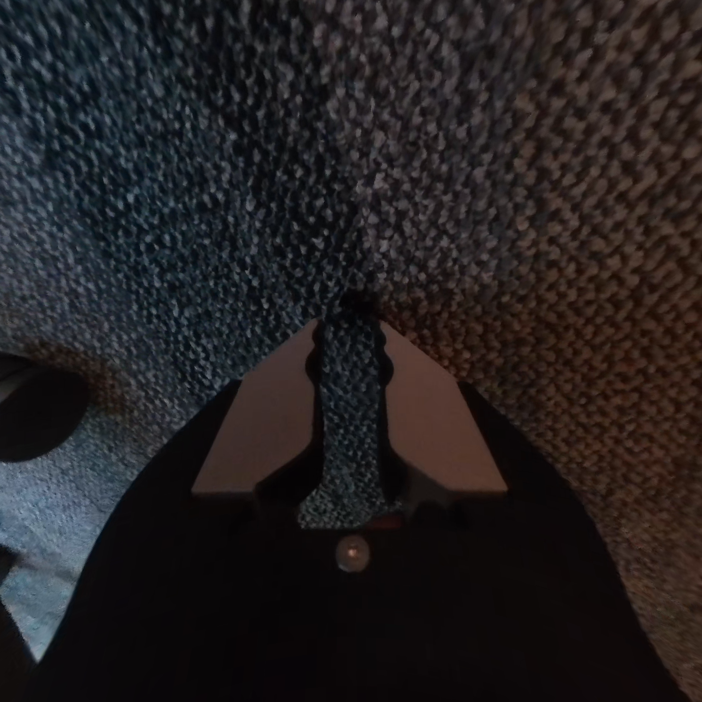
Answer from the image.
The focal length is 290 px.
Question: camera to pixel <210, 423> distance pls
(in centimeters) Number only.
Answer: 7.9

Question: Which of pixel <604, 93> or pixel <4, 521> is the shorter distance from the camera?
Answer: pixel <604, 93>

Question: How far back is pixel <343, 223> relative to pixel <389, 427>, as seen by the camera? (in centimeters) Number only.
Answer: 5.5

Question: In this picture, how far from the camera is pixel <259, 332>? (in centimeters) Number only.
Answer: 16.8

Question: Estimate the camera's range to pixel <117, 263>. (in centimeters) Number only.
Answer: 16.1

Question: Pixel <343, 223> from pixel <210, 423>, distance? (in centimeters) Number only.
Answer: 10.1

